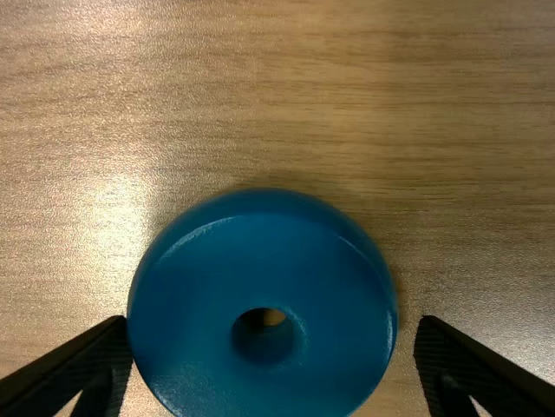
**How much distance separates the camera from the spot at pixel (x=12, y=293)? (in m) Answer in JSON.**
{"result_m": 0.097}

**If you stretched a string from the spot at pixel (x=321, y=177) straight to the spot at pixel (x=98, y=188), how long would it be? (in m) Answer in JSON.**
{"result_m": 0.059}

**Any idea how far the spot at pixel (x=441, y=251) is from the spot at pixel (x=15, y=282)? (in m) Answer in JSON.**
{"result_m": 0.122}

**Can you estimate how far the spot at pixel (x=301, y=238) is from the spot at pixel (x=179, y=195)? (in m) Answer in JSON.**
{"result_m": 0.037}

